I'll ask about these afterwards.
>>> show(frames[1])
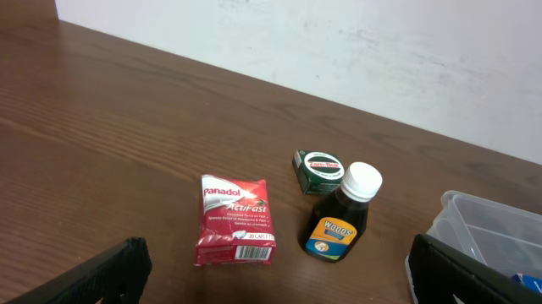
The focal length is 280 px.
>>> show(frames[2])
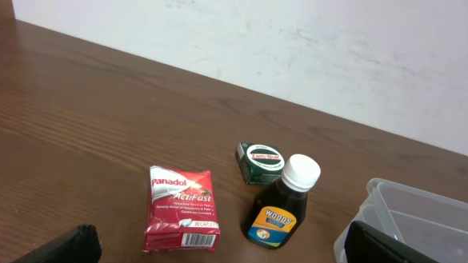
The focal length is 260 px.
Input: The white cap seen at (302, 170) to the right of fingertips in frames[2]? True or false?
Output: True.
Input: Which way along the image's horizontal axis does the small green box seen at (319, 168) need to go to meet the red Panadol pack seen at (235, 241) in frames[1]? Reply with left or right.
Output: Left.
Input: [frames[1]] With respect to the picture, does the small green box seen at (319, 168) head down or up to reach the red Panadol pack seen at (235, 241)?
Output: Down.
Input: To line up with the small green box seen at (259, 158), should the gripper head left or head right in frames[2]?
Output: Right.
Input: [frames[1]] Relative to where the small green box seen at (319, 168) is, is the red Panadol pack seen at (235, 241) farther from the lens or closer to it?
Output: Closer.
